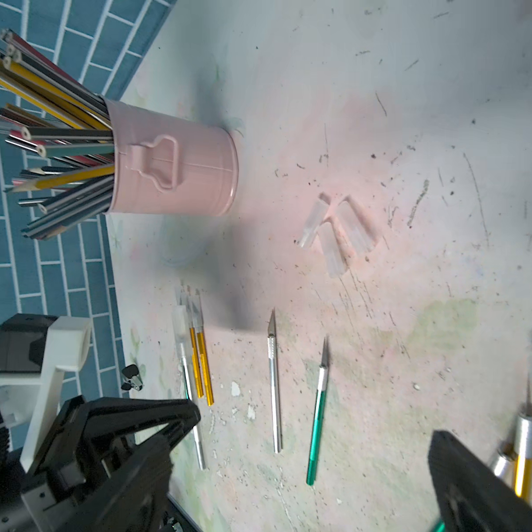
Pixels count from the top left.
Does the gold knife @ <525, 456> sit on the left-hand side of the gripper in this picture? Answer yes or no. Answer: No
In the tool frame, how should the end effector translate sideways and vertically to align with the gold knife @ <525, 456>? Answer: Right by 12.3cm; down by 6.3cm
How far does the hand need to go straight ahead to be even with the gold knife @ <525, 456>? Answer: 4.0cm
